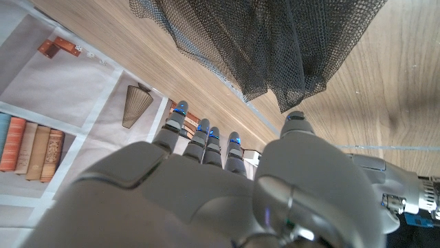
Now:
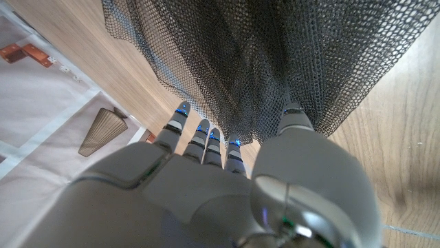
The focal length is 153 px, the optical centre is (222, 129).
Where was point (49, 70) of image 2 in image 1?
[79, 58]
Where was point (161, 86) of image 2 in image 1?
[181, 55]
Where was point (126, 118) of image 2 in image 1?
[149, 91]
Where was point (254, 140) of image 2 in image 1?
[269, 90]
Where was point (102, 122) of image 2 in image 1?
[132, 98]
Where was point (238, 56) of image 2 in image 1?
[252, 14]
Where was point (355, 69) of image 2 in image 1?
[355, 8]
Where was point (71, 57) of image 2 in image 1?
[94, 42]
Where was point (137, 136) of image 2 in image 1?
[162, 106]
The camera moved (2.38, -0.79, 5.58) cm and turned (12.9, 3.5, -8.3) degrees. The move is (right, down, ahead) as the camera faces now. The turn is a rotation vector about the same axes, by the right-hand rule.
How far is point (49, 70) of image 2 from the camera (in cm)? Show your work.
In image 1: (79, 58)
Lens distortion: small, but non-square pixels can throw off triangulation
Depth ~ 34.5 cm
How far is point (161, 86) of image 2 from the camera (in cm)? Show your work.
In image 1: (181, 55)
Lens distortion: small, but non-square pixels can throw off triangulation
Depth ~ 30.3 cm
